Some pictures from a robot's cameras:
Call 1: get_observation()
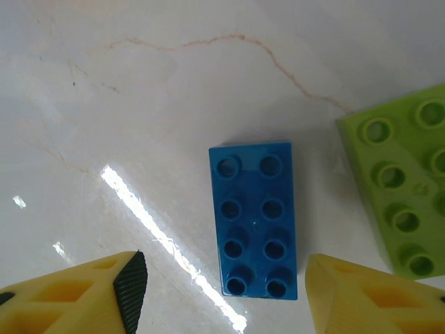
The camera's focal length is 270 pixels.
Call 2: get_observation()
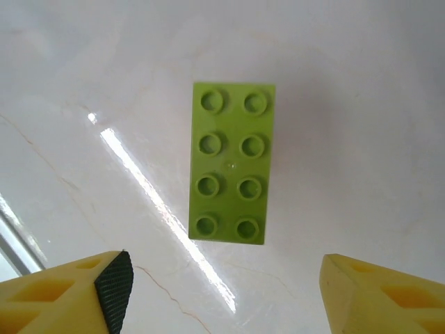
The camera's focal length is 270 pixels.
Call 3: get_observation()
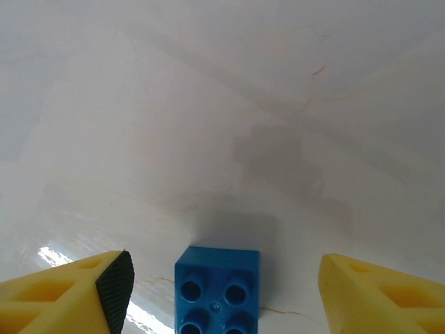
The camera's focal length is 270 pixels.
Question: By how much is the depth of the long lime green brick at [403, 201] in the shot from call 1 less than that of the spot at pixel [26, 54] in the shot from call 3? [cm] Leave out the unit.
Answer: 3.2

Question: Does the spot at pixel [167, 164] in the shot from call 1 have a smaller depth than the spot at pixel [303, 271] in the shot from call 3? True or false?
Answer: False.

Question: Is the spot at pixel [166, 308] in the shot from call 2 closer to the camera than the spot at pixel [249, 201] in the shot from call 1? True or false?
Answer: False.

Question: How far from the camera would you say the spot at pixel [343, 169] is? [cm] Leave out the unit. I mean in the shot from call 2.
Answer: 17.6

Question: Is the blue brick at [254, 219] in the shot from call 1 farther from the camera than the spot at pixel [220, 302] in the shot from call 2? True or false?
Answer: False.

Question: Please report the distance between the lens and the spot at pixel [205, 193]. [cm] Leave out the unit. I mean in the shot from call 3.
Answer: 11.5

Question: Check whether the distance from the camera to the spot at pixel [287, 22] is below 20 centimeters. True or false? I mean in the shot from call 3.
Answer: True.

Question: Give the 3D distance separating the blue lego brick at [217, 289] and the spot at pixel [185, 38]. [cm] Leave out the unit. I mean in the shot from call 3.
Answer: 9.9

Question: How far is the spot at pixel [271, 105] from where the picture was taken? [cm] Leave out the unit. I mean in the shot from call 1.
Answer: 11.5

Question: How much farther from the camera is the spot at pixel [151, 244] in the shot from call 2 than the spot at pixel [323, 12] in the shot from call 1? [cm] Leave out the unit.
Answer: 9.2

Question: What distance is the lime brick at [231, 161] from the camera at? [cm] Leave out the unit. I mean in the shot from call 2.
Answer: 10.6

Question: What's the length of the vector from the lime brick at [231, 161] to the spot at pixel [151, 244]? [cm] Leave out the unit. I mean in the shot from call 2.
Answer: 12.0

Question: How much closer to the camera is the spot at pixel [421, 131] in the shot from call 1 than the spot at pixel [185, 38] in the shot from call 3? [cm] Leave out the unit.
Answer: 2.4

